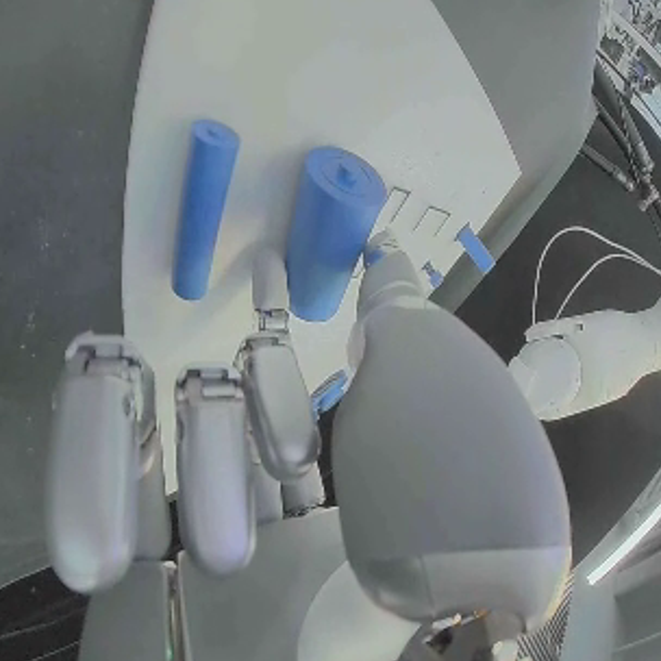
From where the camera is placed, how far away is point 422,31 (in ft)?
0.318

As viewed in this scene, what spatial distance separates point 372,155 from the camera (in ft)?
0.441

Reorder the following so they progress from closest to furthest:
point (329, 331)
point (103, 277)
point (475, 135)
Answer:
point (103, 277), point (475, 135), point (329, 331)

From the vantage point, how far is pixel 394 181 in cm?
16.0

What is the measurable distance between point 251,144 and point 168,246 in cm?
4.2

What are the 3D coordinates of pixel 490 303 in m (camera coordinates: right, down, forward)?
(0.410, -0.058, 0.692)

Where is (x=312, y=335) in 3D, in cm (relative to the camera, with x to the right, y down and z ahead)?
(-1.5, 0.4, 23.9)

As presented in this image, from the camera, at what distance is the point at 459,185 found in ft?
0.713

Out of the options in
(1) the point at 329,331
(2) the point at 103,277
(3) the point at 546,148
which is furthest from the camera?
(3) the point at 546,148

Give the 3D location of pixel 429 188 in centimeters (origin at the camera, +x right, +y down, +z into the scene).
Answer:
(6.9, -7.9, 19.0)

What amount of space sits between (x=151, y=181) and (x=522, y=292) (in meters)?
0.781

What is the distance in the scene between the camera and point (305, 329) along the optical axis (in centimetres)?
22.3

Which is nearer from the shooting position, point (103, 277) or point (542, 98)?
point (103, 277)

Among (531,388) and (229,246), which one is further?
(531,388)

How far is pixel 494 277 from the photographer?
0.687 meters

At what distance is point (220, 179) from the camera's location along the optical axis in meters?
0.077

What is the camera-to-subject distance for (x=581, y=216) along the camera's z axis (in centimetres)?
54.7

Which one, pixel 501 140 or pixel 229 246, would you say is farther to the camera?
pixel 501 140

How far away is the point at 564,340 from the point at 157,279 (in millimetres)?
473

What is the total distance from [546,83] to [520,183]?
0.162 metres

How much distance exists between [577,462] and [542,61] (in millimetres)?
914

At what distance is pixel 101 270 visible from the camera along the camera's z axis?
3.40 inches
